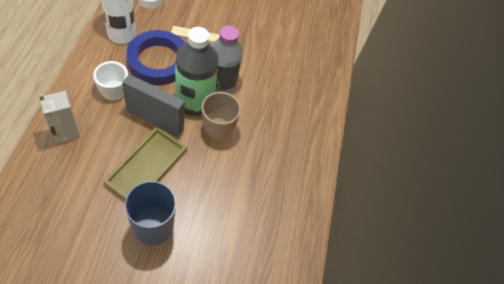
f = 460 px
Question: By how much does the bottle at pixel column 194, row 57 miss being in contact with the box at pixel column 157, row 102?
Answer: roughly 1.1 inches

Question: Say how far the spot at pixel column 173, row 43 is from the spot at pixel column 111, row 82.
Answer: roughly 5.3 inches

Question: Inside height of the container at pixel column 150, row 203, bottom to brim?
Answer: roughly 3.1 inches

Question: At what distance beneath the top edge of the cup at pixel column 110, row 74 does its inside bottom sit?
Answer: roughly 1.6 inches

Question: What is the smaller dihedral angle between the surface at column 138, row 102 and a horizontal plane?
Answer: roughly 90°

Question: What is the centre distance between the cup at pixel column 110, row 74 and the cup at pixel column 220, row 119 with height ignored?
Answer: roughly 7.8 inches

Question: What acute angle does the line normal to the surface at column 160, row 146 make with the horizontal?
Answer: roughly 90°

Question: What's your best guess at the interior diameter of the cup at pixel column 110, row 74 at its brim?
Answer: roughly 1.9 inches

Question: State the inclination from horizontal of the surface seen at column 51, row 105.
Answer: roughly 0°

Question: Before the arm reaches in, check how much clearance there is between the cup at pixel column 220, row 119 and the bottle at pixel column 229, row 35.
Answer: roughly 1.7 inches

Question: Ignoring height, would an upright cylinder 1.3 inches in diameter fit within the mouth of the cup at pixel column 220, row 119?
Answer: yes

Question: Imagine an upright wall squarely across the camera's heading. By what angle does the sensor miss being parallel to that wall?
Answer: roughly 58°

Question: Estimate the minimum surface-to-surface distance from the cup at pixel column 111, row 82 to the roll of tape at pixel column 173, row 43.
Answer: roughly 0.7 inches

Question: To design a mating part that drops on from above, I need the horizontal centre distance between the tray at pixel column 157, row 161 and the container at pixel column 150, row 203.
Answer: roughly 3.9 inches

